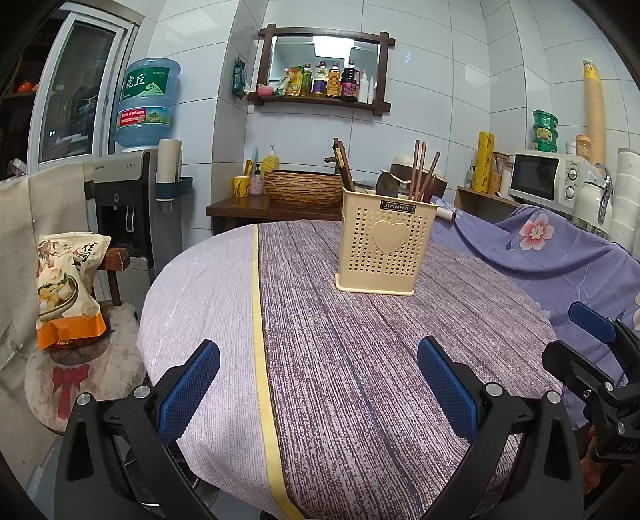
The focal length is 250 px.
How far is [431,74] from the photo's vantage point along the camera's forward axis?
3.289 ft

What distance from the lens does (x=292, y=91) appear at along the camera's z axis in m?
1.034

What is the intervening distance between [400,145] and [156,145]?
1232 millimetres

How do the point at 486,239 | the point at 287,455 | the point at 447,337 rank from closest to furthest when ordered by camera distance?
the point at 287,455
the point at 447,337
the point at 486,239

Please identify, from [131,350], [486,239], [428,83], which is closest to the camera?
[131,350]

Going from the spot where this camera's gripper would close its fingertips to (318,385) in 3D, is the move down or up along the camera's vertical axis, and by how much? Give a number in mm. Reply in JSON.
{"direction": "down", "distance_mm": 74}

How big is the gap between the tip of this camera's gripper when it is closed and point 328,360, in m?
0.131

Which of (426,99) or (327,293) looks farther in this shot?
(426,99)

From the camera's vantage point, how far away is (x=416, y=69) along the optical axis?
1.002 m

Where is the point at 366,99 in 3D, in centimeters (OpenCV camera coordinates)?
(24.6, -88.9, 105.2)

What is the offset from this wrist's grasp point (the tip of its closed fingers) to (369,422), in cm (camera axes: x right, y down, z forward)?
(4.3, 9.6, 4.7)

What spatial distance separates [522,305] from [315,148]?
1.223m

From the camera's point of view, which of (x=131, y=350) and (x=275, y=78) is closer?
(x=131, y=350)

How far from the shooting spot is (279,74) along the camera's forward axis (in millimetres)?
1071

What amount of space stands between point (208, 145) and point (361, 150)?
2.650 feet

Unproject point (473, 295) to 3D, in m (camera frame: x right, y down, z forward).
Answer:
(0.296, 0.051, 0.407)

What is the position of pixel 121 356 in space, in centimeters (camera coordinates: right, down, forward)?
(-34.3, 15.0, 30.0)

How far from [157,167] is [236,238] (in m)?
0.531

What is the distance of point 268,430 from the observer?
0.530ft

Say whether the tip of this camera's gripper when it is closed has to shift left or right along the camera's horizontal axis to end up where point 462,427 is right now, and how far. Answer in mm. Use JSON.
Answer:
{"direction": "right", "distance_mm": 49}

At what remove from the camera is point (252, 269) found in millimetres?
425

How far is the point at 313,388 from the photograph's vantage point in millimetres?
210

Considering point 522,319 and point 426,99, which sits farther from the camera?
point 426,99

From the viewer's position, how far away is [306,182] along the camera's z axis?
90.8cm

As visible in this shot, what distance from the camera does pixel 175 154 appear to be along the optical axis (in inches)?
27.79

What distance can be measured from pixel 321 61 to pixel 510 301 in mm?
1365

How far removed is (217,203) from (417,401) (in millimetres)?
1082
